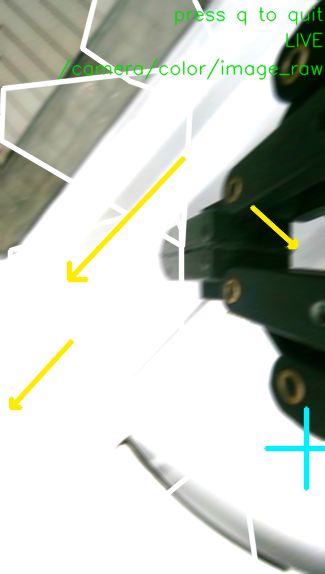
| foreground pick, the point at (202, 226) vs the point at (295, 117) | the point at (295, 117) |
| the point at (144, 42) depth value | 10 centimeters |
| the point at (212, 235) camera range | 7 centimeters |
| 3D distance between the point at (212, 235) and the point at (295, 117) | 3 centimeters |
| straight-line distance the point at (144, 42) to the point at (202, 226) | 8 centimeters |
